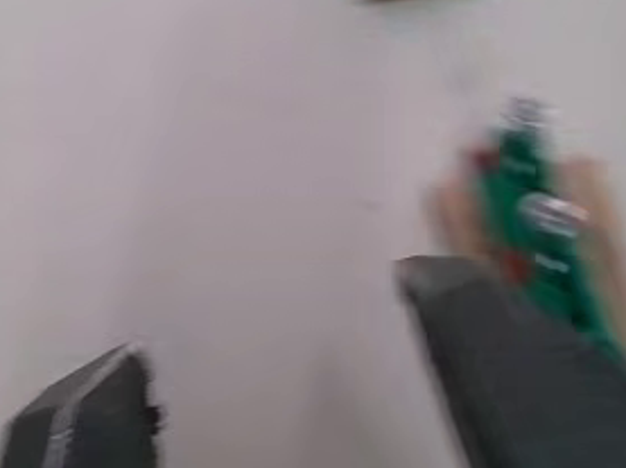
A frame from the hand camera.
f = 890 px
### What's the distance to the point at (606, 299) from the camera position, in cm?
13.8 cm

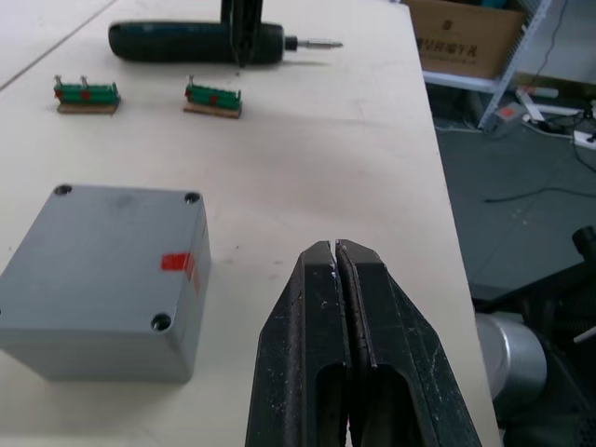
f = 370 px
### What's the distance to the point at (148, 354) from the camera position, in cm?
14.6 cm

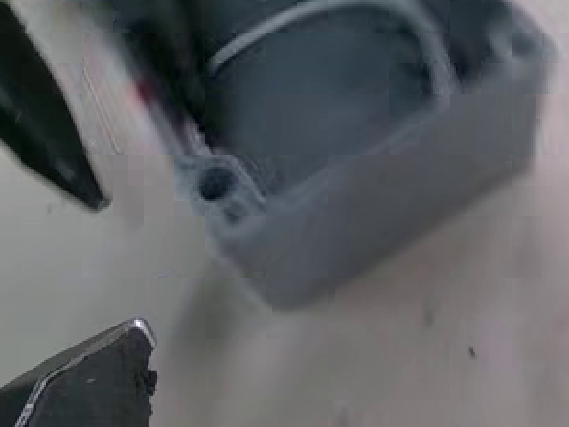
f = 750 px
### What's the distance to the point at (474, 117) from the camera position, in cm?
13.3 cm

